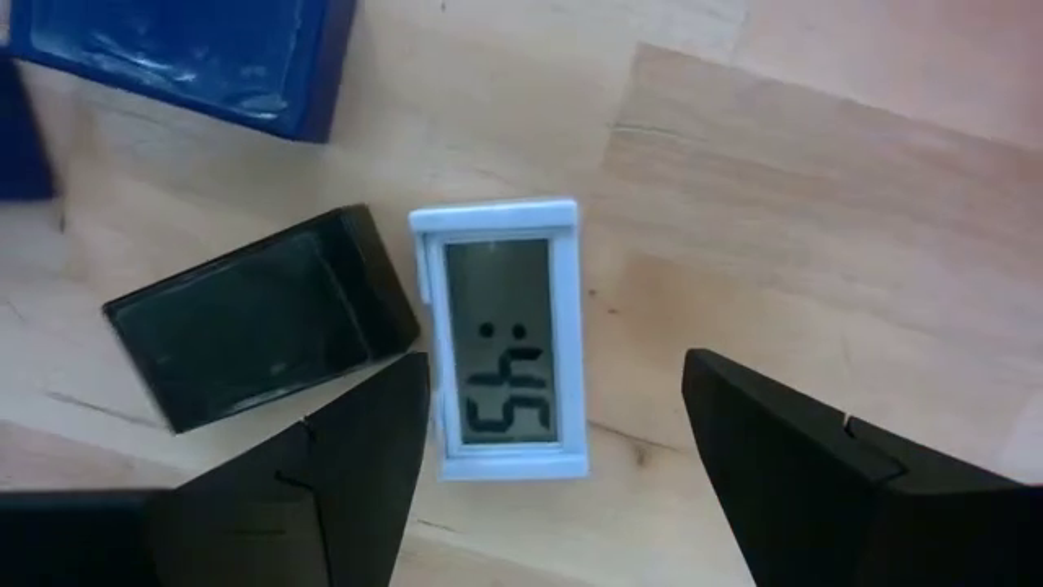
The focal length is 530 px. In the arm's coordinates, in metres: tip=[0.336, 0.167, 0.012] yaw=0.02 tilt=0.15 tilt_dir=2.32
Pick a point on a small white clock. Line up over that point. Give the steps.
Small white clock: pixel (497, 339)
Spot straight below the gripper: (571, 368)
Error right in the image ≈ -0.016 m
Error up in the image ≈ 0.005 m
Image right, in the arm's axes = (cos(yaw), sin(yaw)) = (cos(0.02), sin(0.02)) = (1.000, 0.020)
Image up, in the arm's axes = (-sin(yaw), cos(yaw)) = (-0.020, 1.000)
Move = error right * image right + error up * image up = -0.016 * (1.000, 0.020) + 0.005 * (-0.020, 1.000) = (-0.016, 0.005) m
Target = tip + move = (0.336, 0.167) + (-0.016, 0.005) = (0.320, 0.172) m
Length of the move = sqrt((-0.016)^2 + 0.005^2) = 0.017 m
Lined up already (within 0.02 m)? 0.017 < 0.02, so yes
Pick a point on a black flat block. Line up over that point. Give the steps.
Black flat block: pixel (245, 335)
Spot straight below the gripper: (571, 368)
Error right in the image ≈ -0.072 m
Error up in the image ≈ 0.006 m
Image right, in the arm's axes = (cos(yaw), sin(yaw)) = (cos(0.02), sin(0.02)) = (1.000, 0.020)
Image up, in the arm's axes = (-sin(yaw), cos(yaw)) = (-0.020, 1.000)
Move = error right * image right + error up * image up = -0.072 * (1.000, 0.020) + 0.006 * (-0.020, 1.000) = (-0.072, 0.005) m
Target = tip + move = (0.336, 0.167) + (-0.072, 0.005) = (0.264, 0.172) m
Length of the move = sqrt((-0.072)^2 + 0.005^2) = 0.072 m
Lined up already (within 0.02 m)? 0.072 >= 0.02, so no
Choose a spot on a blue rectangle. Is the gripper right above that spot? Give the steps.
Blue rectangle: pixel (188, 57)
Spot straight below the gripper: (571, 368)
Error right in the image ≈ -0.077 m
Error up in the image ≈ 0.064 m
Image right, in the arm's axes = (cos(yaw), sin(yaw)) = (cos(0.02), sin(0.02)) = (1.000, 0.020)
Image up, in the arm's axes = (-sin(yaw), cos(yaw)) = (-0.020, 1.000)
Move = error right * image right + error up * image up = -0.077 * (1.000, 0.020) + 0.064 * (-0.020, 1.000) = (-0.078, 0.062) m
Target = tip + move = (0.336, 0.167) + (-0.078, 0.062) = (0.258, 0.229) m
Length of the move = sqrt((-0.078)^2 + 0.062^2) = 0.100 m
Lined up (within 0.02 m)? 0.100 >= 0.02, so no
